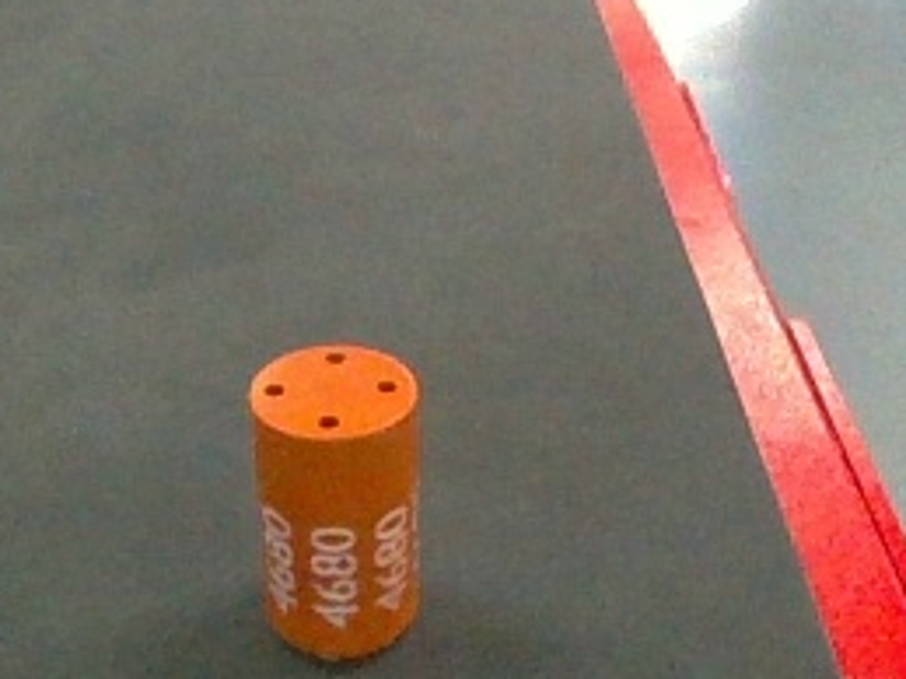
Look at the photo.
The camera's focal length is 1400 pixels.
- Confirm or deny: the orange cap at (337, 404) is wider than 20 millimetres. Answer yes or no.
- yes
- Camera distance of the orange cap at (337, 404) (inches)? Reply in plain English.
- The orange cap at (337, 404) lies at roughly 14.3 inches from the camera.
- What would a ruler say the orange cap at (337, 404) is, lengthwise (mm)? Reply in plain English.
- Along its longest axis, the orange cap at (337, 404) measures 86 millimetres.
